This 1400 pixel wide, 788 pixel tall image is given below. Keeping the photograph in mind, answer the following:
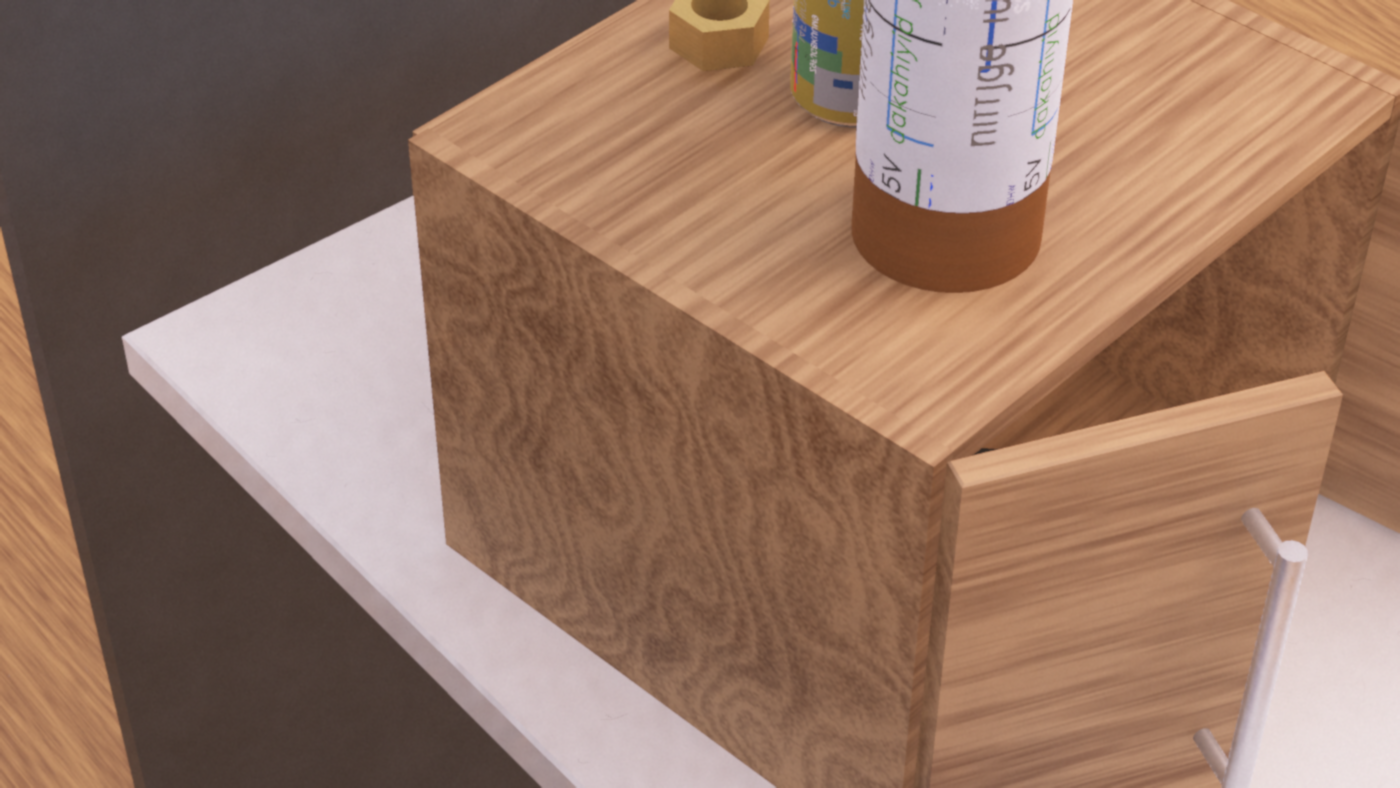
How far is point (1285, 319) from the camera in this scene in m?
1.167

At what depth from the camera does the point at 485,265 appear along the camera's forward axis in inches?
40.85

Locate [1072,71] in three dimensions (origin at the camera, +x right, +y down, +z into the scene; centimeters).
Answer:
(16.1, -13.9, 106.9)

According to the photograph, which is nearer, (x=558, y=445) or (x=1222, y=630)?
(x=1222, y=630)

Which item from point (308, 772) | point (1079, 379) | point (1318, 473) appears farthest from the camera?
point (308, 772)

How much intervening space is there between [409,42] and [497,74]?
0.080 metres

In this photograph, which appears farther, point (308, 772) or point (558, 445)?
point (308, 772)

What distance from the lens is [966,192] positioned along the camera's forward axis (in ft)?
3.041

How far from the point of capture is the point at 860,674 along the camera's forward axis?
99.3cm

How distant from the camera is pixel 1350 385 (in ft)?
3.833

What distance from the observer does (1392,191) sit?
1.092m

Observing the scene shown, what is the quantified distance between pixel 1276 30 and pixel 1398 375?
0.576ft

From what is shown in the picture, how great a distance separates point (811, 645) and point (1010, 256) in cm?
18.0

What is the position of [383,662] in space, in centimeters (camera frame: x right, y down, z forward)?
(-22.6, 19.2, 176.6)

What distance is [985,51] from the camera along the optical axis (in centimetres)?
88.4

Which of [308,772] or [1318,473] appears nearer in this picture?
[1318,473]

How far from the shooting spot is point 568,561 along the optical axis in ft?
3.665

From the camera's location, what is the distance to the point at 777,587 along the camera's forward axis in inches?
39.53

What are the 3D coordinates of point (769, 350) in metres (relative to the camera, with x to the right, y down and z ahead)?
(0.026, -0.016, 0.935)

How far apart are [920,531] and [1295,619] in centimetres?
32.2

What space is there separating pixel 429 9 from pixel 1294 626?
0.625 meters

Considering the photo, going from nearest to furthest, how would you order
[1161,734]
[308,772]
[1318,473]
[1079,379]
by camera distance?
[1318,473], [1161,734], [1079,379], [308,772]

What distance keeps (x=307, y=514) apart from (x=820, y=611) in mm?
327
